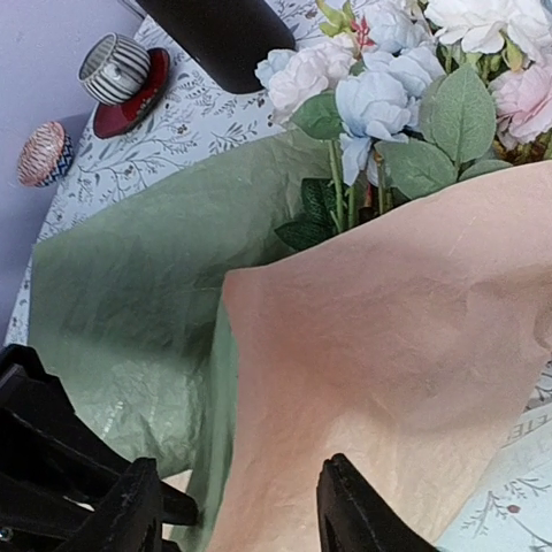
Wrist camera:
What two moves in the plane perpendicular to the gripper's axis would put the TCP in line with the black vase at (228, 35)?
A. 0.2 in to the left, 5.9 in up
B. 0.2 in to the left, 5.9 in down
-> A
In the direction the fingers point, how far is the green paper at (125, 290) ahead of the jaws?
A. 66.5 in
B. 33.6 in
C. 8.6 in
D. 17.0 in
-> C
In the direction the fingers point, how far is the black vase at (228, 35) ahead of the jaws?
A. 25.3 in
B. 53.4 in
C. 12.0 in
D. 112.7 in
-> C
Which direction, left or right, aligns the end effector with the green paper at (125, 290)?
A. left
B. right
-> A
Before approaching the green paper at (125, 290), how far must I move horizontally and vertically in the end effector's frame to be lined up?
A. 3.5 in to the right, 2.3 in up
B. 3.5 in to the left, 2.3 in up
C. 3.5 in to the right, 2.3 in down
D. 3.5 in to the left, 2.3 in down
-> D
